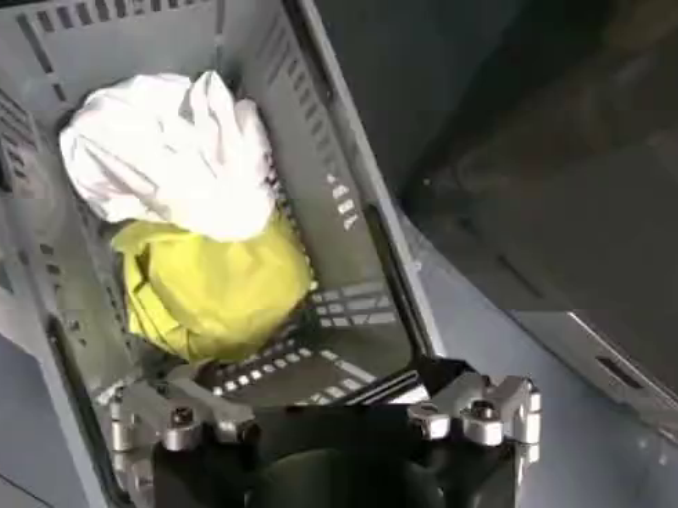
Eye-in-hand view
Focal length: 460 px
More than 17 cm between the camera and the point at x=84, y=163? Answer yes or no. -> Yes
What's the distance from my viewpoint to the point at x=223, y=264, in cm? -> Around 43.4 cm
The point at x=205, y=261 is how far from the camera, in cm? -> Around 42.9 cm
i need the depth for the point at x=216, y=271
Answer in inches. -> Around 17.0 in
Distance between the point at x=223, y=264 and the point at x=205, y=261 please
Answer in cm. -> Around 1.7 cm
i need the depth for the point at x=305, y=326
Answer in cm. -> Around 51.0 cm
